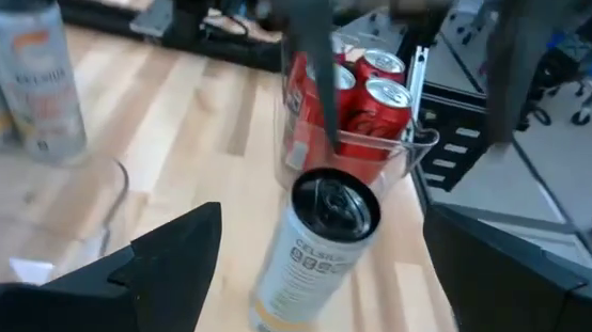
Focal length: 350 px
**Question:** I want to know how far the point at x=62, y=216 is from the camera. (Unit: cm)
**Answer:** 31.7 centimetres

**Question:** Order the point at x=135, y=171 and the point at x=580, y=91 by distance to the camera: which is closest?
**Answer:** The point at x=135, y=171

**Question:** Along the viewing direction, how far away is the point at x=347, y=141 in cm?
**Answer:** 35.7 centimetres

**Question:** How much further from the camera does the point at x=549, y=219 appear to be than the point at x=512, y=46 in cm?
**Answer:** 167.8 centimetres

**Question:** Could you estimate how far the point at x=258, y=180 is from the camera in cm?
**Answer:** 40.8 centimetres

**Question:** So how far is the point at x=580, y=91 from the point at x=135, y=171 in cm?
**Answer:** 388.1 centimetres

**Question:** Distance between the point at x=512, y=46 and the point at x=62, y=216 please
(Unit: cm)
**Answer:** 36.8 centimetres

